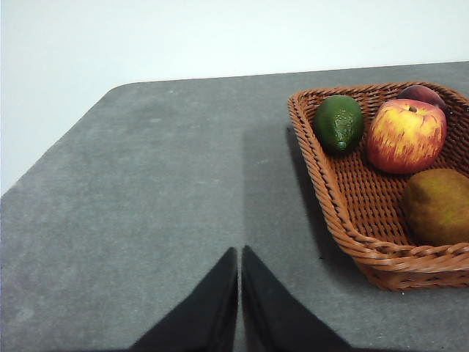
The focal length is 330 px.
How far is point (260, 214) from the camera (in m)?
0.32
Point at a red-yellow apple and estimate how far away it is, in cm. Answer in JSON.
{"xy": [407, 135], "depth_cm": 30.3}
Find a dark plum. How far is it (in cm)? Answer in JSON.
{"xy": [424, 92], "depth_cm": 36.4}
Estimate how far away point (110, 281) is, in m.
0.27
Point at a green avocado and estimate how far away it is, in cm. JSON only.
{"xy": [338, 122], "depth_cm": 35.6}
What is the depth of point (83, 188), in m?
0.38
